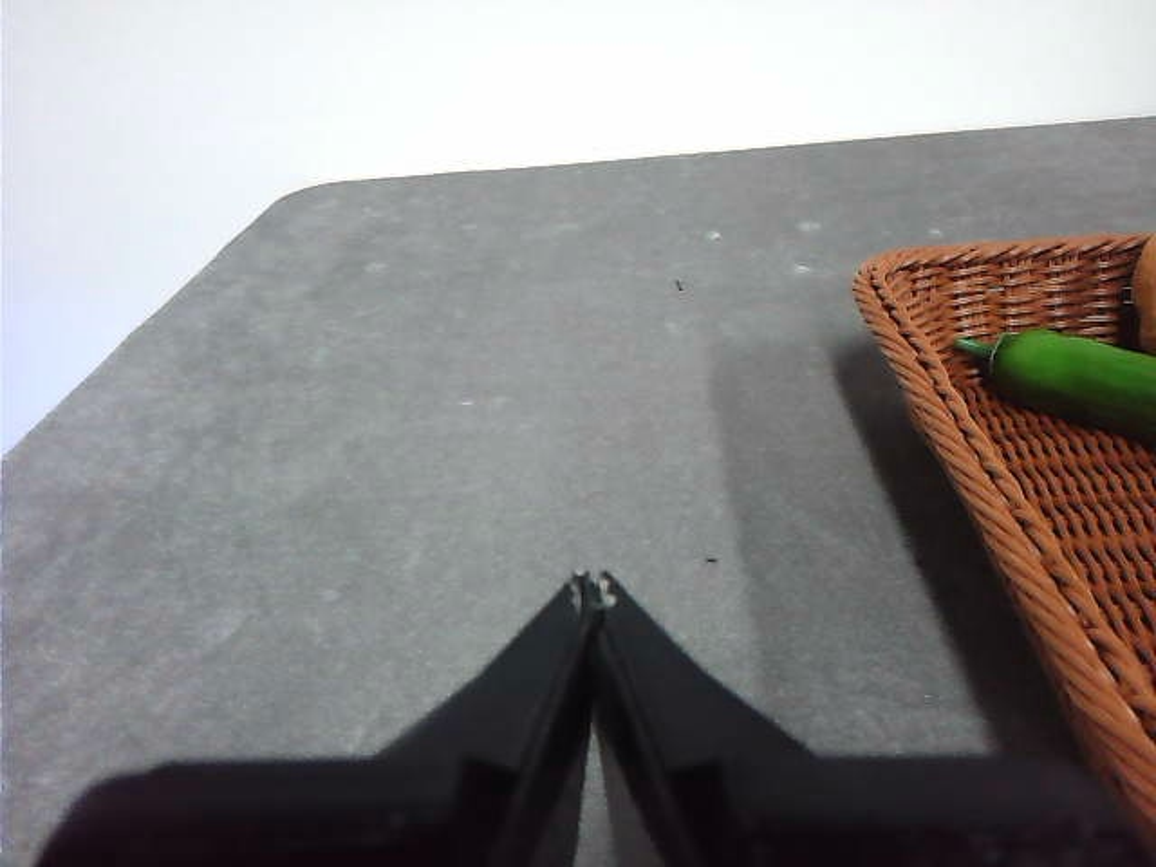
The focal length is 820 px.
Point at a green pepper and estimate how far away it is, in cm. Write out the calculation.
Location: (1081, 380)
Endpoints: (1049, 412), (1072, 336)
Apparent span = √((1072 - 1049)² + (412 - 336)²) = 79 px
Physical span ≈ 3.1 cm
Depth = focal length × physical span / apparent span = 820 × 3.1 / 79 = 32.2 cm
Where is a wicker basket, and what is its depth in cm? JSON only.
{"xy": [1057, 495], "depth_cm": 29.8}
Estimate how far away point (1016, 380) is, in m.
0.34
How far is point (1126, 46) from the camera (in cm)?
66.6
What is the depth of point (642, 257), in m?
0.54
